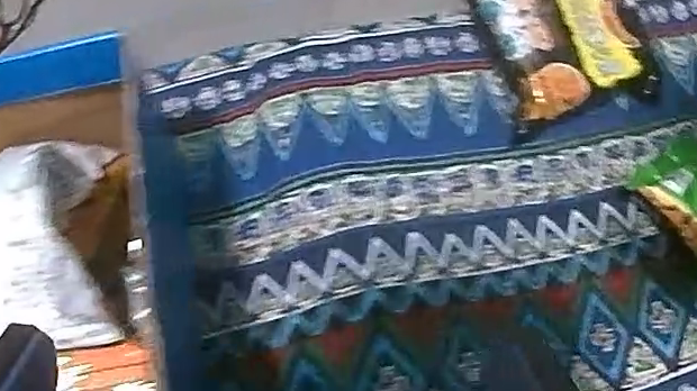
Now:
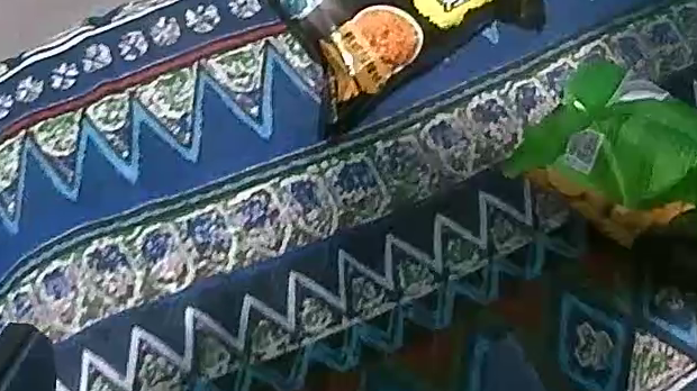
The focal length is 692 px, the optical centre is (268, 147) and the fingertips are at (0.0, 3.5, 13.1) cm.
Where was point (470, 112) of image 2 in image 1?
[602, 150]
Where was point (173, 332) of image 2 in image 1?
[401, 246]
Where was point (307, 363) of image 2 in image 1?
[484, 285]
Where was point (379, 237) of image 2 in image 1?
[535, 216]
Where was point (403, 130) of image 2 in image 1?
[558, 151]
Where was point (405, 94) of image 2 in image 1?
[562, 128]
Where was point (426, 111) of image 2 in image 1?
[574, 142]
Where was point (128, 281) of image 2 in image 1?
[372, 207]
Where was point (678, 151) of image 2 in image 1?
out of view
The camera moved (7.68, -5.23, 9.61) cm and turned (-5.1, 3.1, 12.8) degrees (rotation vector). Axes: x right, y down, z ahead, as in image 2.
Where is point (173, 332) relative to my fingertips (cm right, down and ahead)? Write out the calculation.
In image 1: (401, 246)
Lens distortion: small
With the camera's turn undone = (401, 246) rotated by (5.1, -3.1, -12.8) degrees = (374, 156)
Shift in x = 374 - 173 = 201 px
Pixels from centre = 374 - 268 = 106 px
Depth = (focal length * move right - pixels from centre * move ahead) / shift = (692 * 7.68 - 106 * 9.61) / 201 = (5314.56 - 1018.66) / 201 = 4295.9 / 201 = 21.4 cm
Right of the camera ≈ -3.0 cm
Down from the camera ≈ 5.9 cm
Offset = (right, down, depth) - fingertips = (-3.0, 5.9, 21.4) - (0.0, 3.5, 13.1) = (-3.0, 2.4, 8.3) cm
Between the fingers? no
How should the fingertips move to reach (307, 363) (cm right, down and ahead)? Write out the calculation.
In image 1: (484, 285)
Lens distortion: small
With the camera's turn undone = (484, 285) rotated by (5.1, -3.1, -12.8) degrees = (459, 175)
Shift in y = 175 - 363 = -188 px
Pixels from centre = 175 - 147 = 28 px
Depth = (focal length * move down - pixels from centre * move ahead) / shift = (692 * (-5.23) - 28 * 9.61) / (-188) = (-3619.16 - 269.08) / (-188) = -3888.24 / (-188) = 20.7 cm
Right of the camera ≈ 1.2 cm
Down from the camera ≈ 6.7 cm
Offset = (right, down, depth) - fingertips = (1.2, 6.7, 20.7) - (0.0, 3.5, 13.1) = (1.2, 3.2, 7.6) cm
Between the fingers? no
